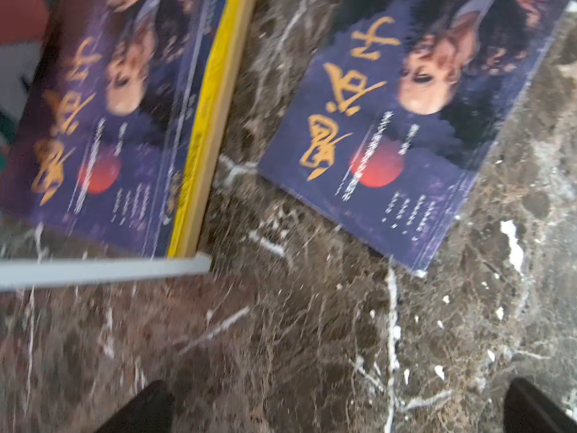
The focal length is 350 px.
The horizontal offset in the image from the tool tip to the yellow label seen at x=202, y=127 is 10.5 cm left.
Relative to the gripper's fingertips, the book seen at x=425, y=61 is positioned 6.4 cm right, 6.0 cm up and 20.2 cm forward.
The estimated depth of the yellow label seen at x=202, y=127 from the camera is 27.4 cm.
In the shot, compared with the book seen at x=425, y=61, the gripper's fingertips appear lower.
